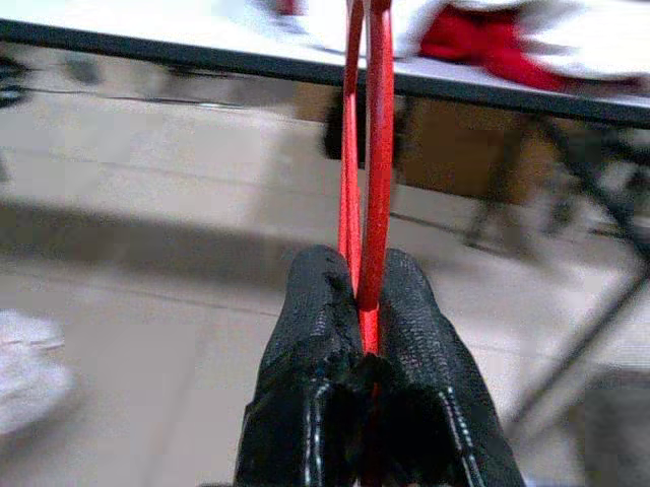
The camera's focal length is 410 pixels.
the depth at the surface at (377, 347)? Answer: ~6.7 centimeters
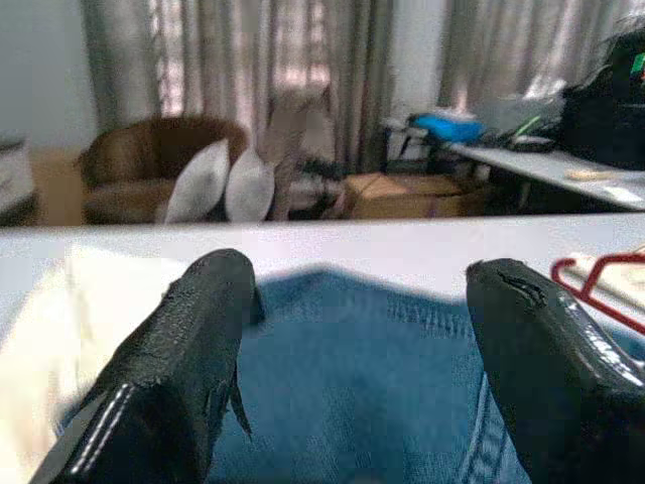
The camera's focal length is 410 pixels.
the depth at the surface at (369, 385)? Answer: ~15.9 centimeters
